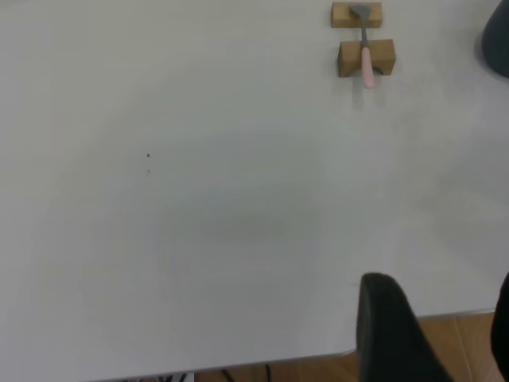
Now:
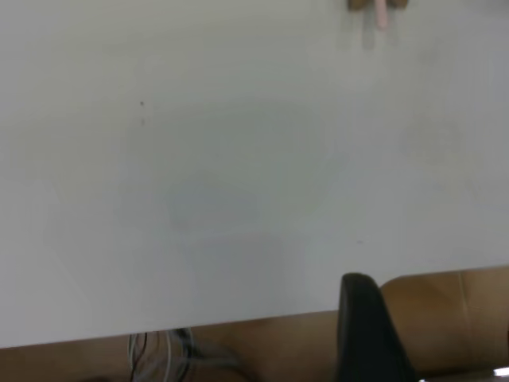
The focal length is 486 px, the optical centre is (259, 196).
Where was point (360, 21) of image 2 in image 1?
[350, 86]
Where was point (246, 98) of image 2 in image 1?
[246, 151]
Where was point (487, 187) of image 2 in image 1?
[478, 231]
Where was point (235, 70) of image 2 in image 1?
[236, 127]
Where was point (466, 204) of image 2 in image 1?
[458, 246]
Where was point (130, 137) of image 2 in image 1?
[136, 185]
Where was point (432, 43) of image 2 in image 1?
[416, 104]
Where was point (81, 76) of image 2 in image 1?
[94, 132]
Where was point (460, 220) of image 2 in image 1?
[453, 261]
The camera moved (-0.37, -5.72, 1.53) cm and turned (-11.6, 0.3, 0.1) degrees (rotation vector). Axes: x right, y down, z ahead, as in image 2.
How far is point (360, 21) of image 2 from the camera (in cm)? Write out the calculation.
Same point in image 1: (350, 86)
Lens distortion: small
Corrected for the turn = (350, 86) rotated by (11.6, -0.3, -0.1) degrees = (353, -24)
Parallax in y = -24 - 21 = -45 px
Pixels from centre = -24 - 196 = -220 px
Depth = (focal length × move down - pixels from centre × move ahead) / parallax = (486 × (-5.72) - (-220) × 1.53) / (-45) = (-2779.92 - (-336.6)) / (-45) = -2443.32 / (-45) = 54.3 cm
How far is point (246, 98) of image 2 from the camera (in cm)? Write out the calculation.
Same point in image 1: (246, 151)
Lens distortion: small
Corrected for the turn = (246, 151) rotated by (11.6, -0.3, -0.1) degrees = (243, 48)
Parallax in y = 48 - 98 = -50 px
Pixels from centre = 48 - 196 = -148 px
Depth = (focal length × move down - pixels from centre × move ahead) / parallax = (486 × (-5.72) - (-148) × 1.53) / (-50) = (-2779.92 - (-226.44)) / (-50) = -2553.48 / (-50) = 51.1 cm
